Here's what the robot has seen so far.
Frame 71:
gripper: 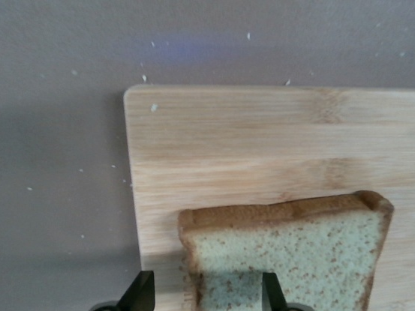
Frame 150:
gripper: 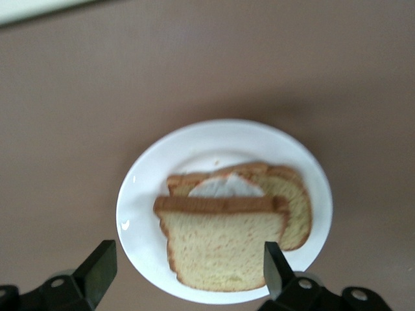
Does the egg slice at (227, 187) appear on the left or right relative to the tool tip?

right

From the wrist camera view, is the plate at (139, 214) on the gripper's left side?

yes

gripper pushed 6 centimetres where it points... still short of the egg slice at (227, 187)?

yes

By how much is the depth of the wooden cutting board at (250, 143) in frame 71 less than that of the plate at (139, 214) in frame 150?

12.1 centimetres

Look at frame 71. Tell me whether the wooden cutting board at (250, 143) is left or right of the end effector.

right

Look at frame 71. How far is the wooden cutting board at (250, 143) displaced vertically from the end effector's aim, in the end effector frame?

up 8.0 centimetres

